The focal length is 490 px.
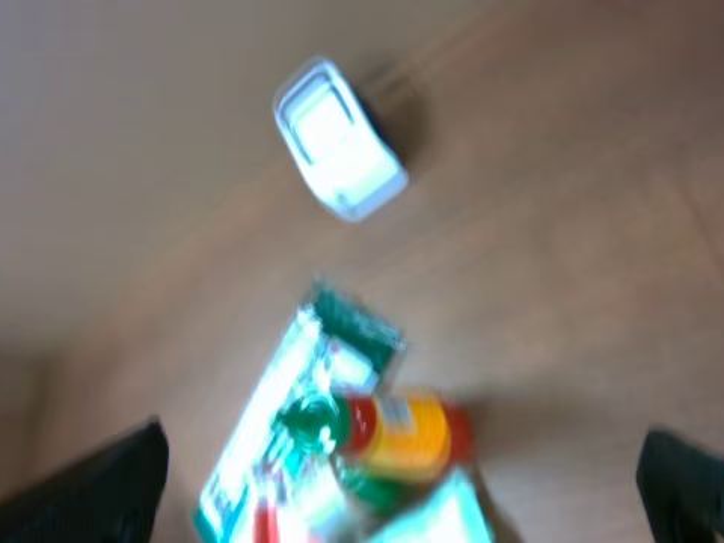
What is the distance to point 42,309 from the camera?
0.884 metres

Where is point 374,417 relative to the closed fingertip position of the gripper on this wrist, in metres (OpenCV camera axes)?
(0.001, 0.054, 0.205)

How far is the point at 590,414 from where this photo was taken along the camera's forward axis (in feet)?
1.074

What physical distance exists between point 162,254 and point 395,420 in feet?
1.989

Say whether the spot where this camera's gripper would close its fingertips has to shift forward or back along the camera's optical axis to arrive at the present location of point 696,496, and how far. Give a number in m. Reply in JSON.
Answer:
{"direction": "back", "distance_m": 0.023}

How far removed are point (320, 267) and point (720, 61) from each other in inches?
16.16

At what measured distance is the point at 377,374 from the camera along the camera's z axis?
451 mm

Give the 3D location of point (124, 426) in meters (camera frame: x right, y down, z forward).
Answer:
(-0.342, 0.224, 0.737)

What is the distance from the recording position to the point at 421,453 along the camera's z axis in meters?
0.325

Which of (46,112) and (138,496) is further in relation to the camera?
(46,112)

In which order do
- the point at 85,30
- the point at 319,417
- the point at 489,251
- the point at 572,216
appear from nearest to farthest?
the point at 319,417, the point at 572,216, the point at 489,251, the point at 85,30

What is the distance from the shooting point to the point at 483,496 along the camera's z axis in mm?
359

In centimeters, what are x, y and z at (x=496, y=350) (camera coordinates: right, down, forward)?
(11.0, 6.4, 38.8)

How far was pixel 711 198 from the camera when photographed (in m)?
0.316

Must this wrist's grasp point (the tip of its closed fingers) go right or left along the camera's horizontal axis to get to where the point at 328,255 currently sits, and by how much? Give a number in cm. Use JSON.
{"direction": "left", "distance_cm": 4.5}

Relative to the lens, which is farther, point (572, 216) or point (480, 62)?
point (480, 62)

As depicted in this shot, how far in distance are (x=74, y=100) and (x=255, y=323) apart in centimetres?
31.0

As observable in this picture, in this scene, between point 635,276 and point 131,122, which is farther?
point 131,122

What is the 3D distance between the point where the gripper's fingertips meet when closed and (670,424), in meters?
0.281

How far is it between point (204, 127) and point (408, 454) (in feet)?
1.521

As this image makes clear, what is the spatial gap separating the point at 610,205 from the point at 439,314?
167mm

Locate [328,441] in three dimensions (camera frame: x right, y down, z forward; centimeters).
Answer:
(-1.8, 9.3, 27.1)

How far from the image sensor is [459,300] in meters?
0.425

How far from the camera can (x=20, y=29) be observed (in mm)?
474

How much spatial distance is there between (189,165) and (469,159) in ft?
1.231

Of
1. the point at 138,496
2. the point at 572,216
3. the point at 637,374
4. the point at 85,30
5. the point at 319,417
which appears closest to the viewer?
the point at 138,496

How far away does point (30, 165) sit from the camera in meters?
0.611
